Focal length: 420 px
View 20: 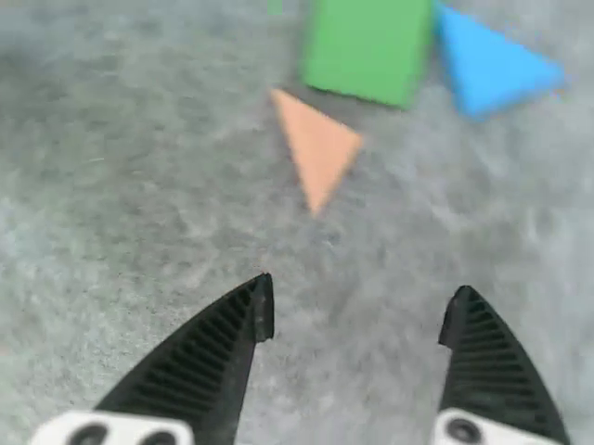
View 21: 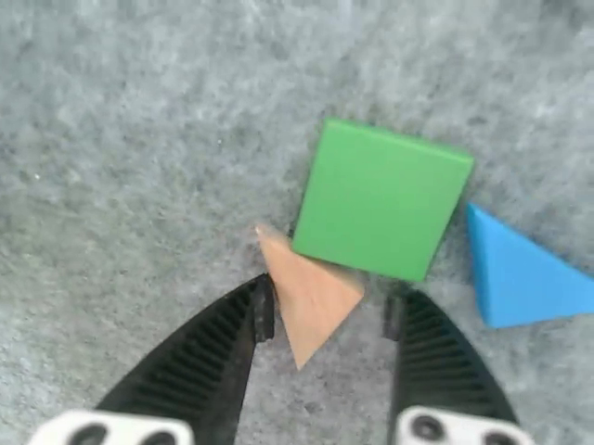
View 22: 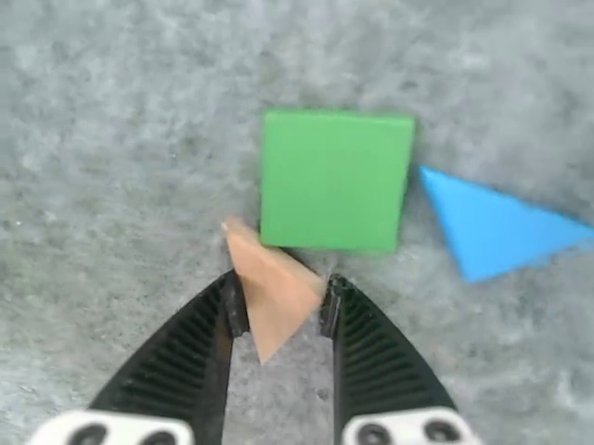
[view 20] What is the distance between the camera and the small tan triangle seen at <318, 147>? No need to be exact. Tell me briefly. It's roughly 149 millimetres from the lens.
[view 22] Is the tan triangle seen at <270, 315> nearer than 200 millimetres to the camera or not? yes
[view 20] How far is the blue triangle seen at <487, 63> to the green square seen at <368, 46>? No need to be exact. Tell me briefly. The distance is about 39 millimetres.
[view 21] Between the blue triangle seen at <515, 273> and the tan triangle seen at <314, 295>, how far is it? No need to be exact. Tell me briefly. Around 53 millimetres, point to point.
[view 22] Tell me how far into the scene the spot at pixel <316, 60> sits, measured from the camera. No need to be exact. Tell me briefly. The camera is 101 millimetres from the spot at pixel <316, 60>.
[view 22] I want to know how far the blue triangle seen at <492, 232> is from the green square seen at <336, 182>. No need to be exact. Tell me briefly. It comes to 42 millimetres.
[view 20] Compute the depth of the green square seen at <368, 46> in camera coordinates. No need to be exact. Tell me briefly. It's roughly 133 millimetres from the lens.
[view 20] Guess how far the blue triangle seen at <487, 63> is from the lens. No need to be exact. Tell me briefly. 135 millimetres.
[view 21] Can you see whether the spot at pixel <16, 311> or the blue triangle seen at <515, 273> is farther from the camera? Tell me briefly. The spot at pixel <16, 311> is the more distant one.
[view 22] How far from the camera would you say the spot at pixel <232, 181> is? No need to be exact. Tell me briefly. Approximately 116 millimetres.
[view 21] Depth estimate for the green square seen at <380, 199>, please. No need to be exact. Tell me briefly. Looks like 105 millimetres.
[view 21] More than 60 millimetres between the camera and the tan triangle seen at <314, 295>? yes
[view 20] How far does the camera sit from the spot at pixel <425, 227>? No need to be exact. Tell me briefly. The camera is 170 millimetres from the spot at pixel <425, 227>.
